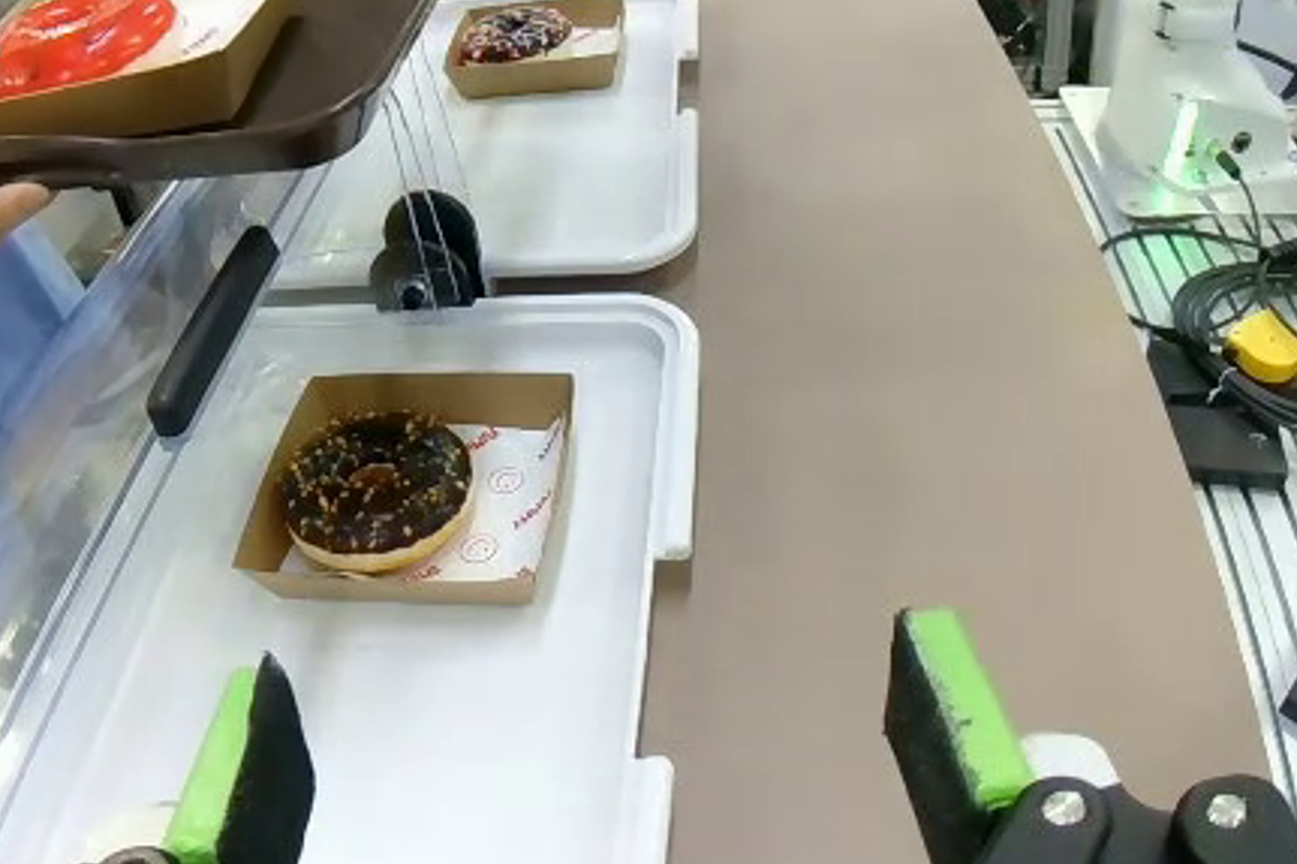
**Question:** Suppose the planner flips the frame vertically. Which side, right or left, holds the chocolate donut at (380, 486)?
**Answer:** left

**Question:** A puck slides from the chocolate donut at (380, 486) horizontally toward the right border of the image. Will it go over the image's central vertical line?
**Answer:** yes

